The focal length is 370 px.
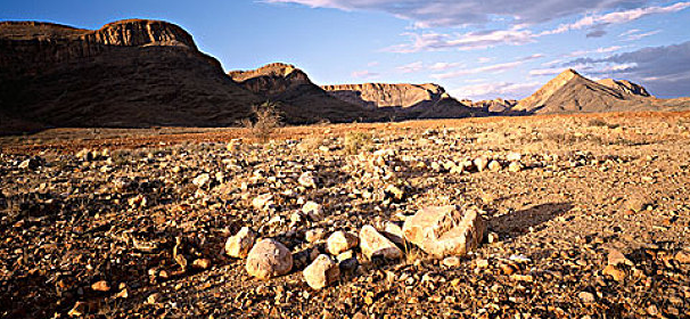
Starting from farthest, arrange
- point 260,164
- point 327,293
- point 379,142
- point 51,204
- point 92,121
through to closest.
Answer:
point 92,121, point 379,142, point 260,164, point 51,204, point 327,293

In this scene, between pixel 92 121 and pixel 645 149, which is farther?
pixel 92 121

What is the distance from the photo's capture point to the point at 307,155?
29.9 feet

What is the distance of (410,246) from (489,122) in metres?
17.9

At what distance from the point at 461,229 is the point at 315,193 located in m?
2.60

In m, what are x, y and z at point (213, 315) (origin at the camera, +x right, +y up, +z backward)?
(-1.06, -1.26, -3.11)

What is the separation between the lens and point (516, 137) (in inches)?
447

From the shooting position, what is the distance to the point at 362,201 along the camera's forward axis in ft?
17.7

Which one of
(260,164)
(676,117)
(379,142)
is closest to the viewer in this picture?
(260,164)

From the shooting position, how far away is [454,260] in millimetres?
3379

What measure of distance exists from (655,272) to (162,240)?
4.80m

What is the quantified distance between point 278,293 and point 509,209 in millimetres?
3134

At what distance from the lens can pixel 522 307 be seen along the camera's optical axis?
2.67m

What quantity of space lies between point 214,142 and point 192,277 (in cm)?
1112

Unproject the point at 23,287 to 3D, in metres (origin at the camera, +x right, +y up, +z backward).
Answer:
(-2.98, -1.19, -3.63)

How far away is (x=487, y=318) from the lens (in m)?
2.60

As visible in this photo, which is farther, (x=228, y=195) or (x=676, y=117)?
(x=676, y=117)

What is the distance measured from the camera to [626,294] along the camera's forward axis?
2.68 meters

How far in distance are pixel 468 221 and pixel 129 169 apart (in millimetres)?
6656

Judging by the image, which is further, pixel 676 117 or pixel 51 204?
pixel 676 117

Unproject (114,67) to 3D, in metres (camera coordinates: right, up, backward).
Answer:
(-37.56, 15.02, -62.45)

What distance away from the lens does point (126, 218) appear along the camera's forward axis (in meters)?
5.06

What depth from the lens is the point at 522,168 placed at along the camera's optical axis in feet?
21.6
